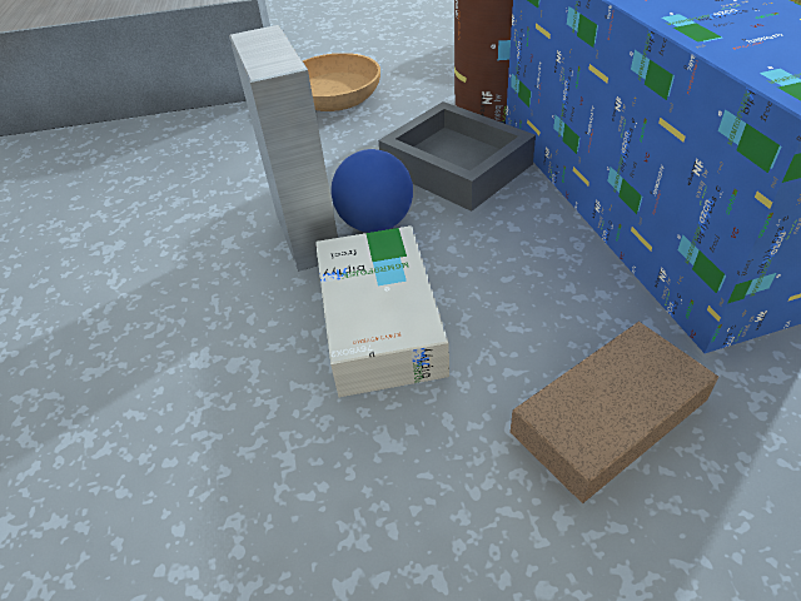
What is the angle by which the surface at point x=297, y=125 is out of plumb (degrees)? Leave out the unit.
0
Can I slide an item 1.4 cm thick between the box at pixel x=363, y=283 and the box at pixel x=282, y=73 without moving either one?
No.
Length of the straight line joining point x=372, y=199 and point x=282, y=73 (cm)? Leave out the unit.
9.5
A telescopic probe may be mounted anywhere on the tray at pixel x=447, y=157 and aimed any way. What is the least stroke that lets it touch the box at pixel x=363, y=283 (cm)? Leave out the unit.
6.2
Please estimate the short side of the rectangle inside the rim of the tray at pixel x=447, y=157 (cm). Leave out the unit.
5.5
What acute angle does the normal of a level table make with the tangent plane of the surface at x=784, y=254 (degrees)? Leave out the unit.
0
